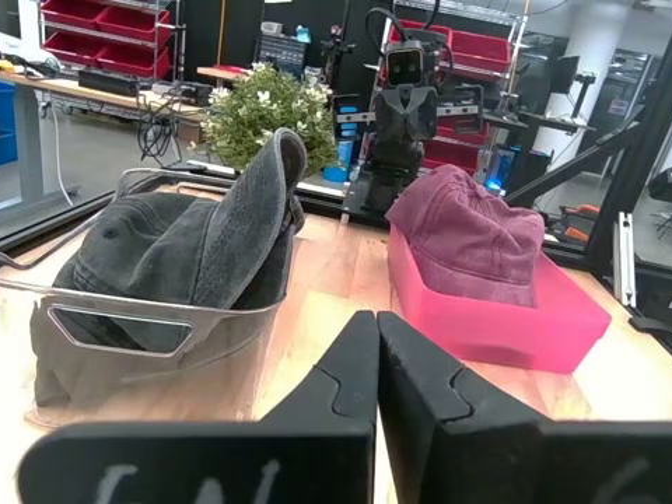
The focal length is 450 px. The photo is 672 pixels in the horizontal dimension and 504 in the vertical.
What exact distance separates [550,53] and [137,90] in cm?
397.7

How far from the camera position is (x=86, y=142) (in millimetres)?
4218

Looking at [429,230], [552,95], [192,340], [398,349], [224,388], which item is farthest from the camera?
[552,95]

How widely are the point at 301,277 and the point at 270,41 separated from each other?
206.01 inches

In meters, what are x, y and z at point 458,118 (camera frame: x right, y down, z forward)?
(0.151, -0.165, 0.559)

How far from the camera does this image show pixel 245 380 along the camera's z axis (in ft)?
0.991

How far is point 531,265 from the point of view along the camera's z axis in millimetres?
495

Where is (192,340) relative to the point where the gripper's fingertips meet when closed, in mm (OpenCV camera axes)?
(-94, 32, 153)

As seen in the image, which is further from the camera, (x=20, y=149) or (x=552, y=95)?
(x=552, y=95)

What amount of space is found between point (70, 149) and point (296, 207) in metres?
4.289

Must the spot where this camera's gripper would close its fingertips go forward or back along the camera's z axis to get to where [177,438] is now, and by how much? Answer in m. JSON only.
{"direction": "back", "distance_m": 0.075}

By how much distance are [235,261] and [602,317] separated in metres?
0.357

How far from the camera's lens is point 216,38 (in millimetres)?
5137

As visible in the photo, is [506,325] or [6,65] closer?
[506,325]

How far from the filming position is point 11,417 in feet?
0.935

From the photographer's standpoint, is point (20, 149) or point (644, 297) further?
point (20, 149)

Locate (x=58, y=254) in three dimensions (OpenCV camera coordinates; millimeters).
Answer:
(-297, 2, 481)

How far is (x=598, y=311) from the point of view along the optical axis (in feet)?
1.469

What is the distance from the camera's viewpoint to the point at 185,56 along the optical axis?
5251 millimetres

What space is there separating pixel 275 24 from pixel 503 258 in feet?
17.482

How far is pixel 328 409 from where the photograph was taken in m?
0.061

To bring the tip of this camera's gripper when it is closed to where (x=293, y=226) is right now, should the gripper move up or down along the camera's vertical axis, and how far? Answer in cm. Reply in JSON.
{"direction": "up", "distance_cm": 3.9}

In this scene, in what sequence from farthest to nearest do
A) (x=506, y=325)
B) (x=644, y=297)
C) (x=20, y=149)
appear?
1. (x=20, y=149)
2. (x=644, y=297)
3. (x=506, y=325)

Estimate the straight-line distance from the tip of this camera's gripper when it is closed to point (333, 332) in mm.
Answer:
342

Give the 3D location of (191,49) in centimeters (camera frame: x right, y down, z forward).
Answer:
(-167.3, -233.2, 522.0)

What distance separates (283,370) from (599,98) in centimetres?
488.6

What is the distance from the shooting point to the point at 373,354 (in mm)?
80
